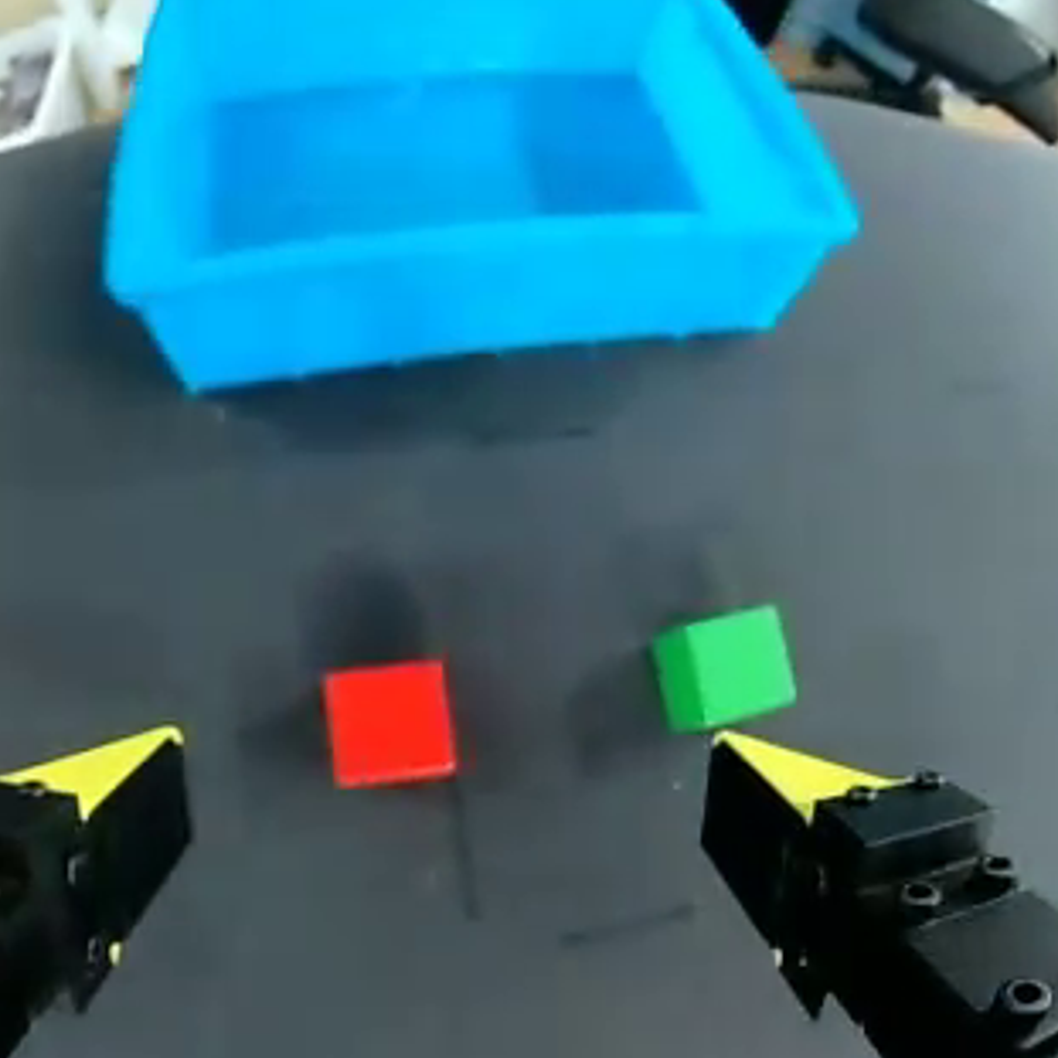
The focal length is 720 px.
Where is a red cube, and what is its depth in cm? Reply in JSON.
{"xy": [389, 722], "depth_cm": 17.7}
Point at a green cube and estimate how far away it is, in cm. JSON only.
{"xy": [722, 661], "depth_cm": 18.6}
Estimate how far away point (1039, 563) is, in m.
0.231
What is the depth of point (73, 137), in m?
0.285
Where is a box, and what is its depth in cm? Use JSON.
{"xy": [467, 158], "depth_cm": 28.0}
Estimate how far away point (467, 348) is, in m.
0.241
